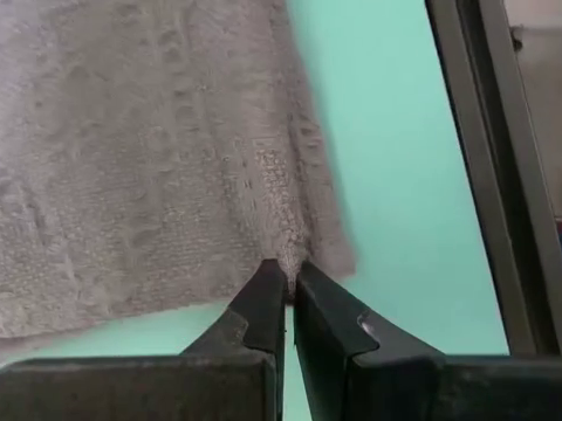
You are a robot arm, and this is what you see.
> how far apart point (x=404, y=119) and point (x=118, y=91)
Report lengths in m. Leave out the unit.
0.099
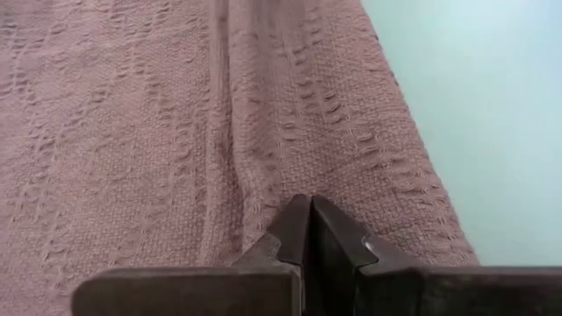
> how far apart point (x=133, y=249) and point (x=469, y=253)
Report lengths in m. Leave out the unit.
0.127
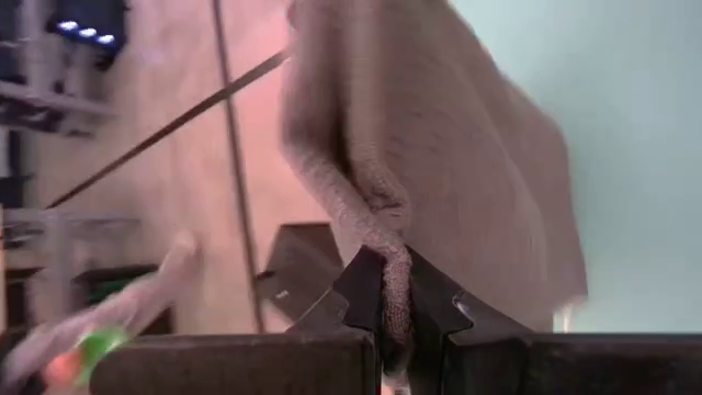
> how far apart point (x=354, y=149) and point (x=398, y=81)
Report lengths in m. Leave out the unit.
0.032
